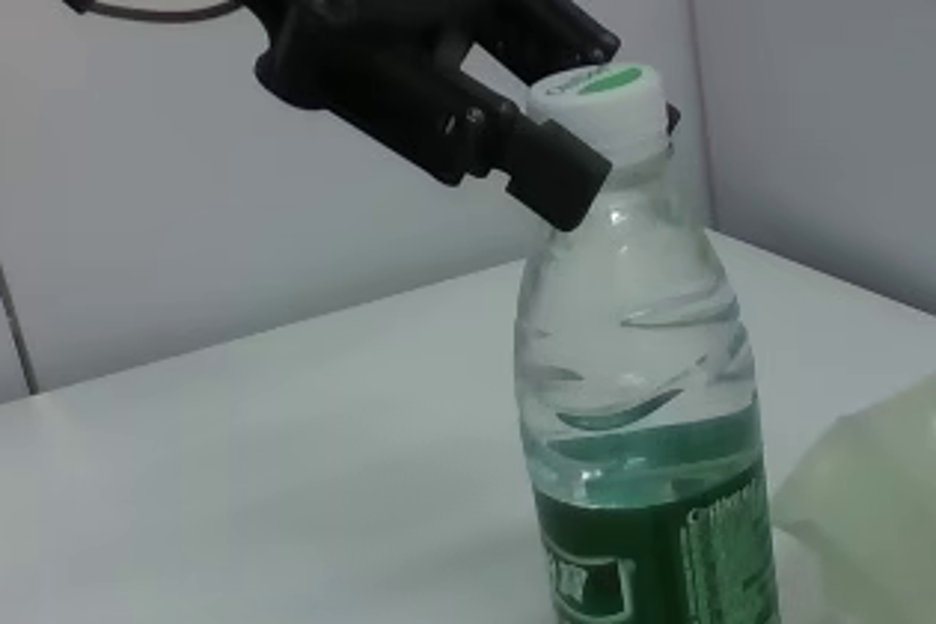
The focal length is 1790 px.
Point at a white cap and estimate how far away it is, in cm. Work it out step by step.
Position in the image: (610, 102)
Edges: (530, 112), (667, 112)
Size in pixels = 667 - 530 = 137 px
True size: about 3.1 cm
Distance from the camera = focal length * true size / size in pixels = 1790 * 3.1 / 137 = 40.5 cm
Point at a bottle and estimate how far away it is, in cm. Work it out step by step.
Position in the image: (637, 381)
Edges: (524, 432), (755, 405)
Size in pixels = sqrt((755 - 524)^2 + (432 - 405)^2) = 233 px
True size: about 5.7 cm
Distance from the camera = focal length * true size / size in pixels = 1790 * 5.7 / 233 = 43.8 cm
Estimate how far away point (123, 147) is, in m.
0.835
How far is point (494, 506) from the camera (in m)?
0.655
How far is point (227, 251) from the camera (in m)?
0.873
